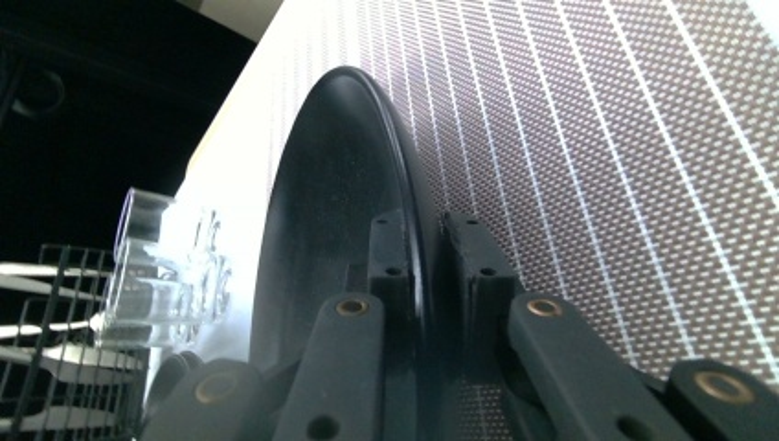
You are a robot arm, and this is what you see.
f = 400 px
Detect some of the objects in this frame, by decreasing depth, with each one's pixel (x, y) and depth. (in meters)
white utensil: [92, 322], 0.440 m
white utensil: [74, 364], 0.423 m
black wire dish rack: [56, 383], 0.415 m
white utensil: [56, 418], 0.410 m
clear drinking glass: [149, 282], 0.382 m
clear drinking glass: [144, 214], 0.370 m
clear drinking glass: [107, 337], 0.357 m

